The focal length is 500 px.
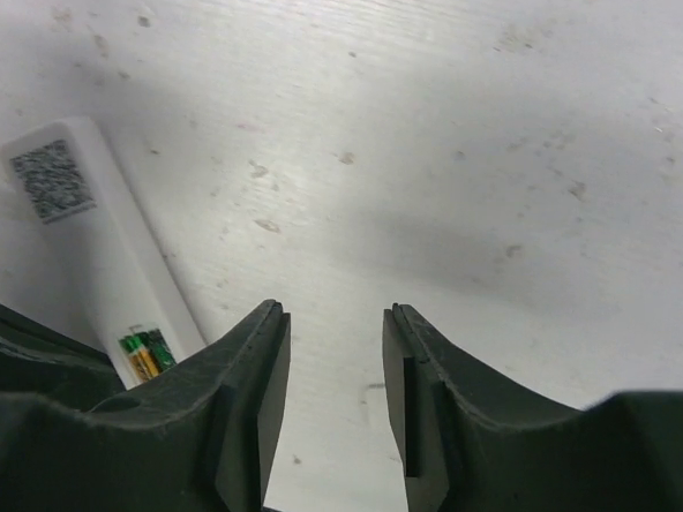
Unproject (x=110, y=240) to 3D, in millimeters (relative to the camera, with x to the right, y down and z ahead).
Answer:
(-94, -6, 202)

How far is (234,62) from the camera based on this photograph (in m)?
0.19

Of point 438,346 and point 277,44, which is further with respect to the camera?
point 277,44

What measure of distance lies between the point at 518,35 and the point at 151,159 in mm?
152

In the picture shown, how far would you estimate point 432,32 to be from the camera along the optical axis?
0.592 ft

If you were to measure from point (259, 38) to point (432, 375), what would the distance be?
0.495 feet

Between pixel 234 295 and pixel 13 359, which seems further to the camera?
pixel 234 295

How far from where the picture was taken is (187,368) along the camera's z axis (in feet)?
0.30

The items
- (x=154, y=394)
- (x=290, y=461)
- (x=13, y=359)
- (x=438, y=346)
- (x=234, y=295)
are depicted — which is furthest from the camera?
(x=290, y=461)

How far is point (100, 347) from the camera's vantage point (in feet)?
0.81

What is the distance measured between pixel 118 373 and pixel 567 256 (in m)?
0.20

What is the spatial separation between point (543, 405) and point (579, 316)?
156 mm

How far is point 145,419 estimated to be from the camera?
6.2 cm

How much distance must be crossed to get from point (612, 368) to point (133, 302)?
0.685ft

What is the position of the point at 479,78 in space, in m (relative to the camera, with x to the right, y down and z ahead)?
(0.051, -0.066, 0.184)

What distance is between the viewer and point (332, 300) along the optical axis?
0.732 feet

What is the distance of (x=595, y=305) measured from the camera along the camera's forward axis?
0.687 ft

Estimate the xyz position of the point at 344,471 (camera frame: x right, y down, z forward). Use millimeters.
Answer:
(2, 110, 256)

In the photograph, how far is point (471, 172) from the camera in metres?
0.20

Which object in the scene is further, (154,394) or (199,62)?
(199,62)

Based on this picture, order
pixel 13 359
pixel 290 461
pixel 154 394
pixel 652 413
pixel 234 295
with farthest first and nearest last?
1. pixel 290 461
2. pixel 234 295
3. pixel 13 359
4. pixel 154 394
5. pixel 652 413

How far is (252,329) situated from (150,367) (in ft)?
0.43

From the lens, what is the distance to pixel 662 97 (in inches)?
7.03
